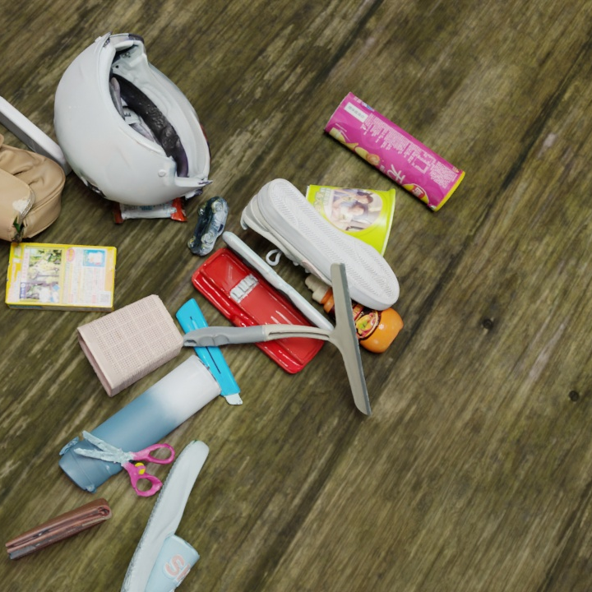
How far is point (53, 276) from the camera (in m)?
1.000
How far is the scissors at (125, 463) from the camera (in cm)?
92.5
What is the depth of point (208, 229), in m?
1.048
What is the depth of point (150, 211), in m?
1.051
